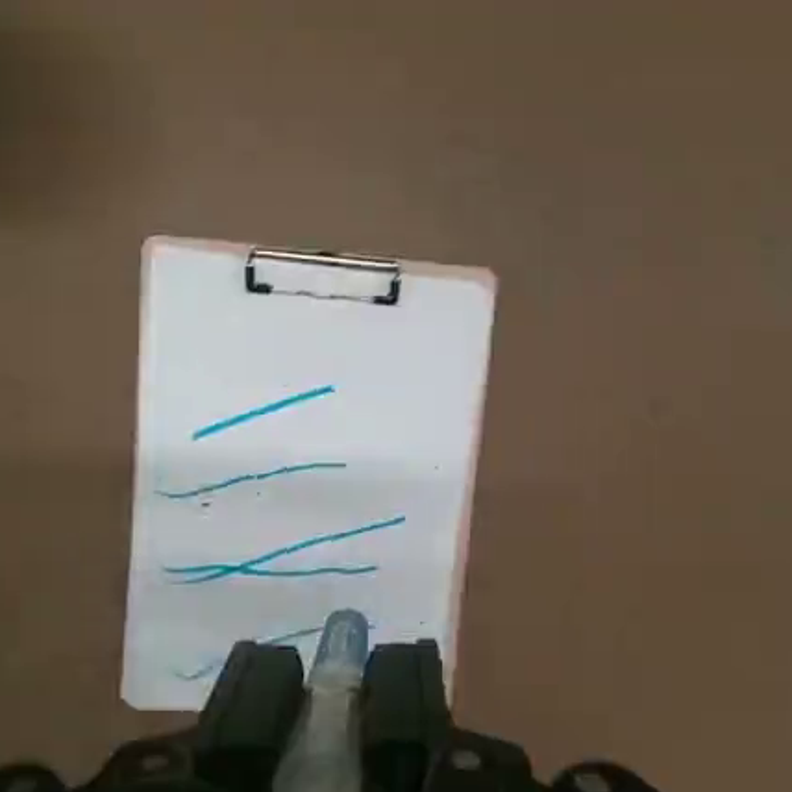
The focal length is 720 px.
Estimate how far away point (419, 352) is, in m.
0.463
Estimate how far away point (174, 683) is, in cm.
47.9
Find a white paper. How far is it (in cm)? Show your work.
Location: (348, 480)
Edges: (138, 472), (471, 489)
Span in pixels = sqrt((471 - 138)**2 + (489 - 472)**2) = 333 px
True span ~ 21.7 cm
Depth = focal length * true span / span in pixels = 720 * 21.7 / 333 = 46.9 cm
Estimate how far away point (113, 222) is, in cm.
42.7
